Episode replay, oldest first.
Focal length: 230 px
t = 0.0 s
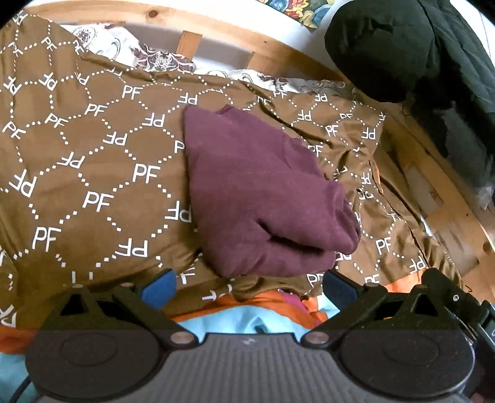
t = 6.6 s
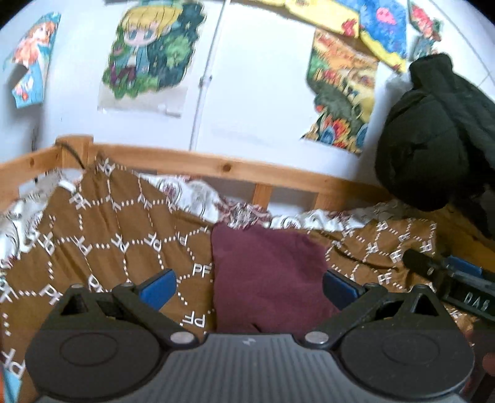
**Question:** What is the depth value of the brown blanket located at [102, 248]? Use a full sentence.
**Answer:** The z-distance from the camera to the brown blanket located at [102, 248] is 11.2 inches.

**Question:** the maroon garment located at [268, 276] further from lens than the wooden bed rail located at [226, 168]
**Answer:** No

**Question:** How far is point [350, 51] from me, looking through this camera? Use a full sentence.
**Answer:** Point [350, 51] appears at a camera distance of 21.6 inches.

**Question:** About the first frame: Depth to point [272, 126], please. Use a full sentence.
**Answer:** Point [272, 126] lies at roughly 14.5 inches from the camera.

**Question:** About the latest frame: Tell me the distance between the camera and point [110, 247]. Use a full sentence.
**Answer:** Point [110, 247] has a depth from the camera of 11.7 inches.

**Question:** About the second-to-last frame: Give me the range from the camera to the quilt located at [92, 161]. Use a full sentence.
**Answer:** The depth of the quilt located at [92, 161] is 9.1 inches.

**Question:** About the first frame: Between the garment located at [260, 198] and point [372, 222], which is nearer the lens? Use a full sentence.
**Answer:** Looking at point [372, 222] and the garment located at [260, 198], what sits nearer the lens is the garment located at [260, 198].

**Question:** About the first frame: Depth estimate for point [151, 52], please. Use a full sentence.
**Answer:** In camera coordinates, point [151, 52] has a depth of 15.0 inches.

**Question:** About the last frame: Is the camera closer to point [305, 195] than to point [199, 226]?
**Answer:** No

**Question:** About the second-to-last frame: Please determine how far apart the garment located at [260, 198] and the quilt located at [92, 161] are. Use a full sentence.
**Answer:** The distance from the garment located at [260, 198] to the quilt located at [92, 161] is 8.3 inches.

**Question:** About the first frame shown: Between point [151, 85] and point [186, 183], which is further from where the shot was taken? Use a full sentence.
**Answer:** When point [186, 183] and point [151, 85] are compared by camera distance, the farther is point [151, 85].

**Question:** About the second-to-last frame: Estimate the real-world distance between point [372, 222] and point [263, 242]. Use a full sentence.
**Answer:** The straight-line distance between point [372, 222] and point [263, 242] is 10.3 inches.

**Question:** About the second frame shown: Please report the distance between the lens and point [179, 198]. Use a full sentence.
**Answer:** As far as I can tell, point [179, 198] is 19.8 inches from the camera.

